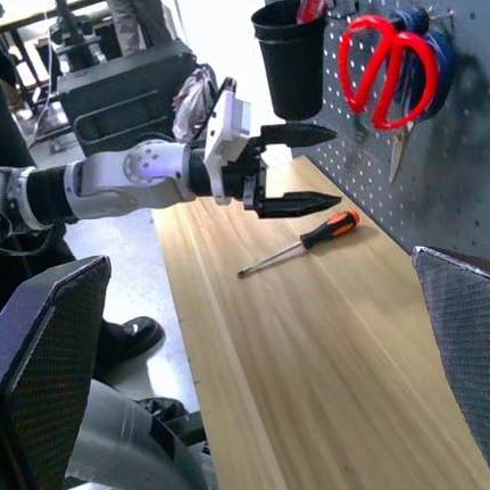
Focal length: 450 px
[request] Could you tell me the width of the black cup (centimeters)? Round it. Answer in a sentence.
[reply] A grasp on the black cup requires a jaw opening of about 6 cm.
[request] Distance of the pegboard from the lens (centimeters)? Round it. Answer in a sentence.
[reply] The camera sees the pegboard at a depth of 40 cm.
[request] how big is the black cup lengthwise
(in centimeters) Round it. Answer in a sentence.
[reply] The overall length of the black cup works out to 13 cm.
